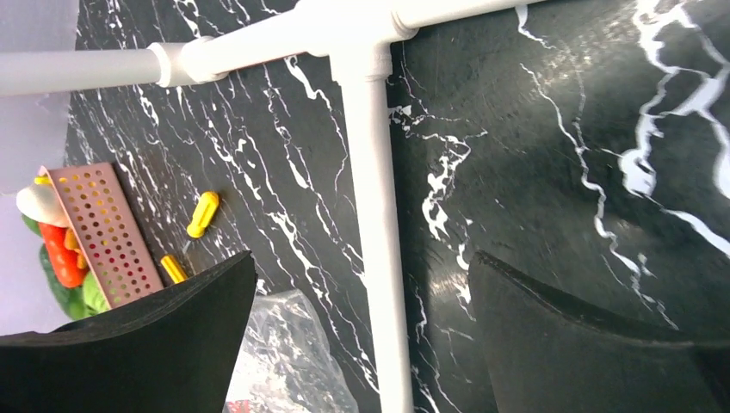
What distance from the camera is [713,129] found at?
0.458 feet

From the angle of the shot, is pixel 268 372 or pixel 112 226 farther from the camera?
pixel 112 226

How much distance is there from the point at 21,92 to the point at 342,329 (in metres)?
0.287

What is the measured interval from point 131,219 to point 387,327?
52.6 centimetres

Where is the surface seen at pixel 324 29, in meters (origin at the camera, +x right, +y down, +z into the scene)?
(-0.022, -0.099, 0.203)

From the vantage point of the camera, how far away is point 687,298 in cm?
16.2

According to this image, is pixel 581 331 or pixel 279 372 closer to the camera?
pixel 581 331

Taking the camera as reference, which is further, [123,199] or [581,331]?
[123,199]

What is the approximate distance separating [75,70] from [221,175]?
0.508 feet

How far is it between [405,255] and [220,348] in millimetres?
165

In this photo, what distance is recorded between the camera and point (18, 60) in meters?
0.228

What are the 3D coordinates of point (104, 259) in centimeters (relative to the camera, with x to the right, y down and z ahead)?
(-39.6, 7.4, 56.0)

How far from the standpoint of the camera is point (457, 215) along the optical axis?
222mm

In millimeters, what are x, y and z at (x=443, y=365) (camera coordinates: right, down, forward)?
(57, 112, 270)

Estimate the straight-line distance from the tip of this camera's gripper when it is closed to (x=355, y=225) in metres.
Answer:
0.133

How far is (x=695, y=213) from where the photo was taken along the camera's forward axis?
0.495 ft

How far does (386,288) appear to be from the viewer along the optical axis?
0.245 metres

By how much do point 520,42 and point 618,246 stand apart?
0.346 feet

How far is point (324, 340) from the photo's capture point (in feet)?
1.129

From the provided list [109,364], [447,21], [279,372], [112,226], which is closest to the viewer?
[109,364]

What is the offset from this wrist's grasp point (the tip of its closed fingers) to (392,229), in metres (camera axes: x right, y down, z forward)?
(0.019, -0.007, 0.082)

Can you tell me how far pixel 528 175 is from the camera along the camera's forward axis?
18.9 centimetres

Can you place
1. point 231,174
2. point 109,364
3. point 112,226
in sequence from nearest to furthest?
point 109,364
point 231,174
point 112,226

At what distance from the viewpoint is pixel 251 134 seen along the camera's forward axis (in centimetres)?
32.8

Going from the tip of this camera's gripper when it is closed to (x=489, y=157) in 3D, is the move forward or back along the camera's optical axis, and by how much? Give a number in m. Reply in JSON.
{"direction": "forward", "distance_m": 0.050}

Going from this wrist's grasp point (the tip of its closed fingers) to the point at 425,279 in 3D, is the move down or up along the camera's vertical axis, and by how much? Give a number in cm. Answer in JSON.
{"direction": "down", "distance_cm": 2.8}

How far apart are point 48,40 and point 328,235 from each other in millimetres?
518
